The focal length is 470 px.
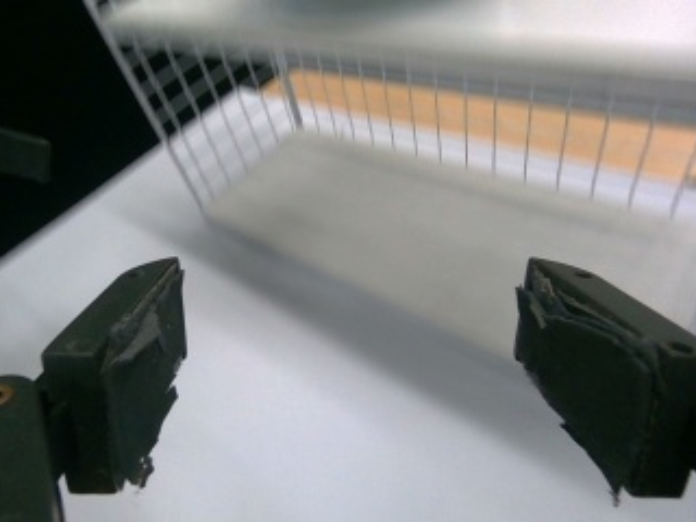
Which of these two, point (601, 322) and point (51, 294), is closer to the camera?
point (601, 322)

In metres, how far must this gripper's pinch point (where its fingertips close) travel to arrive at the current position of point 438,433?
0.200

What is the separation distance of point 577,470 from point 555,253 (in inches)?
5.74

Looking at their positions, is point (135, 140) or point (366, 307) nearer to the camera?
point (366, 307)

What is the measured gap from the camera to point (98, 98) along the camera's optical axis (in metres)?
0.662

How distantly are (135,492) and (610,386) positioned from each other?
1.001 ft

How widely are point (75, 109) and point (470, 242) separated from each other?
1.954ft

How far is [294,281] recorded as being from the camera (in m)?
0.386

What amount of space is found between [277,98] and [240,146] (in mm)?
97

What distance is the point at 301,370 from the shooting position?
32.9 cm

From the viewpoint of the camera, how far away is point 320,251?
1.268ft

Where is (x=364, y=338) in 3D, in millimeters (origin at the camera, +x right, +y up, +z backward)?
(11, -55, -337)

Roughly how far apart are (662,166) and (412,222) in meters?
0.194

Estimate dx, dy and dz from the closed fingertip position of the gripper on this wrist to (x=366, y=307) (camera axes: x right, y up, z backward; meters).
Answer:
(0.013, -0.026, -0.240)

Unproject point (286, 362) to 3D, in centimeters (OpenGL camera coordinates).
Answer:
(-4.5, -7.3, -33.6)

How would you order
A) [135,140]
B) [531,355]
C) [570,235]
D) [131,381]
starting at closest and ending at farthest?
[131,381], [531,355], [570,235], [135,140]

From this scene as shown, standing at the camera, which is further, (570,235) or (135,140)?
(135,140)

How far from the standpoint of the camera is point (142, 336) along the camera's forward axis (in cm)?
7.3

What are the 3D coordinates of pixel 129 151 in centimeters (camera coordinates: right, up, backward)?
(-35.0, 17.6, -72.9)

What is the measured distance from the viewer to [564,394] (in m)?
0.088

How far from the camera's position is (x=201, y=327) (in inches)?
14.66

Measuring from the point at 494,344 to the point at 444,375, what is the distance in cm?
3.7

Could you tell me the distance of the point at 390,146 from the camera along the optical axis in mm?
463

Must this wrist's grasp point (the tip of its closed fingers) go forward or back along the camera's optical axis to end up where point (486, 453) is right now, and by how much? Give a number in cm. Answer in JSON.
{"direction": "forward", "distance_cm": 15.6}

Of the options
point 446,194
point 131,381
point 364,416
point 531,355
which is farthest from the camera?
point 446,194

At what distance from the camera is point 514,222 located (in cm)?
36.7

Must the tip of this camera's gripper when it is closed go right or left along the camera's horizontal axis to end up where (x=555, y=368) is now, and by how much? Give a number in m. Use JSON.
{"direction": "right", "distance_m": 0.038}
